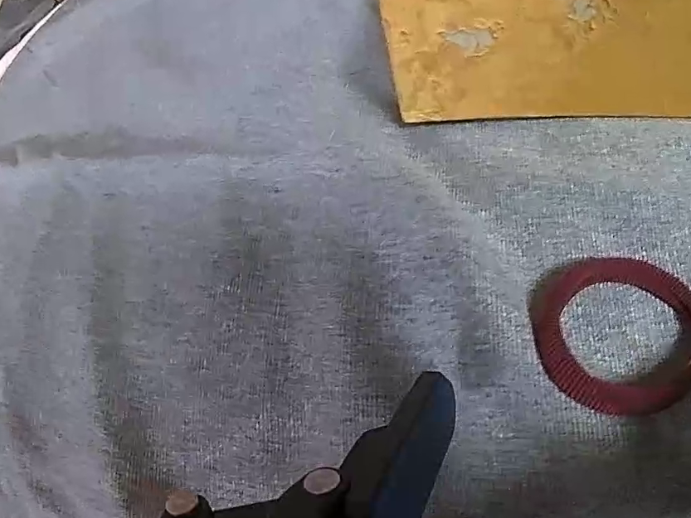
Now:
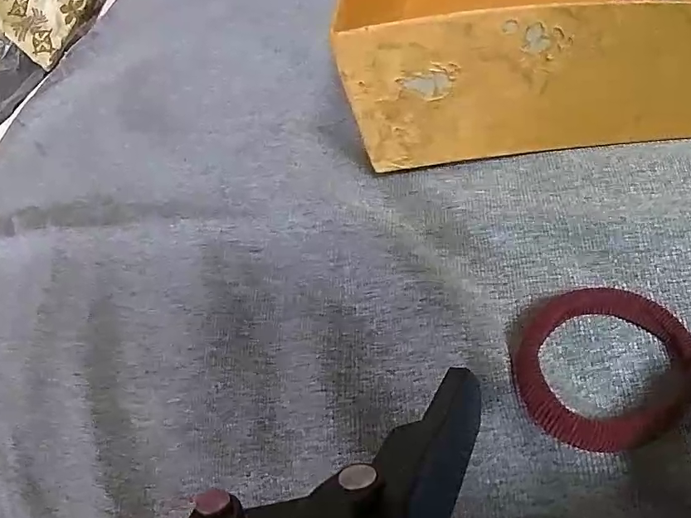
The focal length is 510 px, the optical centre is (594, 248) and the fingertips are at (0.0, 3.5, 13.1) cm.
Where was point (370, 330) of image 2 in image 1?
[392, 277]
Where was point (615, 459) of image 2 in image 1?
[627, 423]
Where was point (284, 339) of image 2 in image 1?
[302, 281]
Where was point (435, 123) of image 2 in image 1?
[471, 79]
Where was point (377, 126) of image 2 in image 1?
[412, 76]
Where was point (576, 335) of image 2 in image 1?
[595, 297]
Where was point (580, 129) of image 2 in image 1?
[611, 99]
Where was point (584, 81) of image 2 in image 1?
[621, 53]
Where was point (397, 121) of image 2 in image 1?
[434, 73]
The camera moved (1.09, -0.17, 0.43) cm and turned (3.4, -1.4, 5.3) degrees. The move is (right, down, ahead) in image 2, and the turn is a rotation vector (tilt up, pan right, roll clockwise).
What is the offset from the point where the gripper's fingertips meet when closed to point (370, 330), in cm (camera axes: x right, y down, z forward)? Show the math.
Match in image 1: (392, 277)
Lens distortion: too large to triangulate
Estimated depth: about 13.8 cm
Right of the camera: about -6.6 cm
Down from the camera: about 2.4 cm
Offset = (right, down, depth) - fingertips = (-6.6, 2.4, 13.8) - (0.0, 3.5, 13.1) = (-6.6, -1.1, 0.7) cm
Between the fingers? no
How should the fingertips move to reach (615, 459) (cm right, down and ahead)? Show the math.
Match in image 1: (627, 423)
Lens distortion: small
Corrected for the turn = (627, 423) rotated by (-3.4, 1.4, -5.3) degrees = (658, 453)
Shift in x = 658 - 615 = 43 px
Pixels from centre = 658 - 594 = 64 px
Depth = (focal length * move right - pixels from centre * move ahead) / shift = (510 * 1.09 - 64 * 0.43) / 43 = (555.9 - 27.52) / 43 = 528.38 / 43 = 12.3 cm
Right of the camera: about 0.6 cm
Down from the camera: about 5.4 cm
Offset = (right, down, depth) - fingertips = (0.6, 5.4, 12.3) - (0.0, 3.5, 13.1) = (0.6, 1.9, -0.8) cm
Between the fingers? maybe
